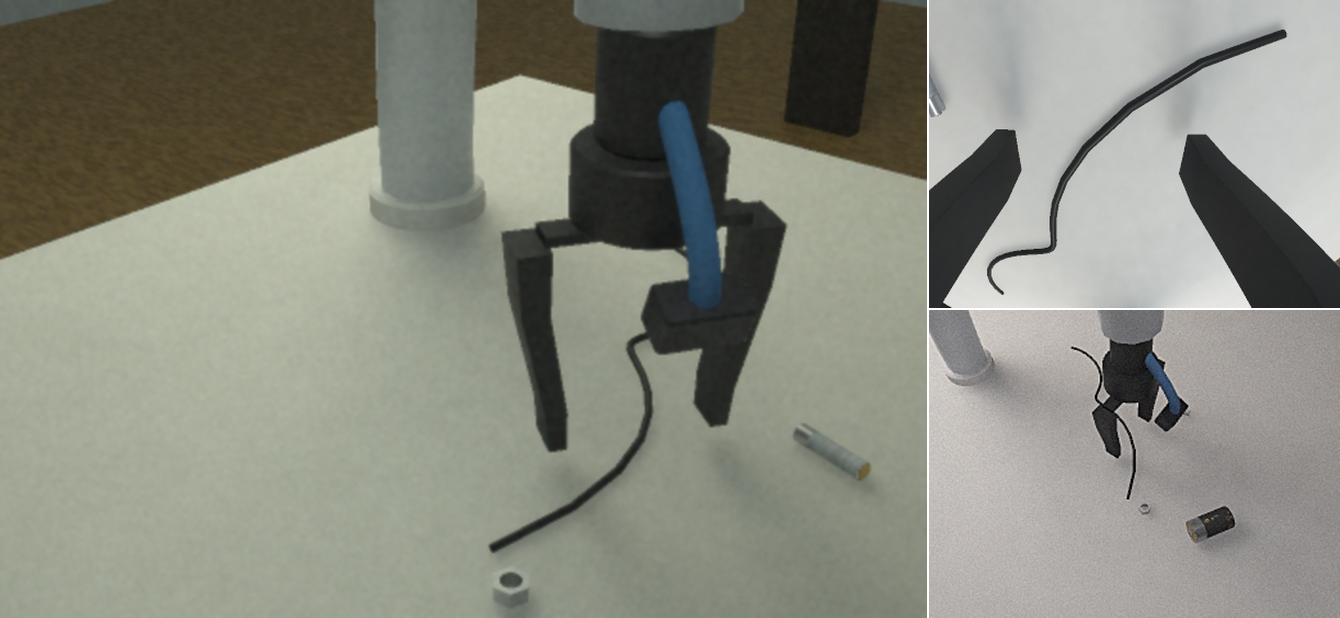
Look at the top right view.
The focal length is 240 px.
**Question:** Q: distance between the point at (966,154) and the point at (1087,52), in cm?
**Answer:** roughly 9.6 cm

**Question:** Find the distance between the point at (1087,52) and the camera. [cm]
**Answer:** 9.9 cm from the camera.

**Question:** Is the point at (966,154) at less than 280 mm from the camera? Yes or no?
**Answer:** Yes.

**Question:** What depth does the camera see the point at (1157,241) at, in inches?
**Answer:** It's roughly 7.1 in from the lens.

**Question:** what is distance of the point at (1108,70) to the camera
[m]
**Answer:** It's 0.104 m away.

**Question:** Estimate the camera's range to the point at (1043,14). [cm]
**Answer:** Around 8.6 cm.

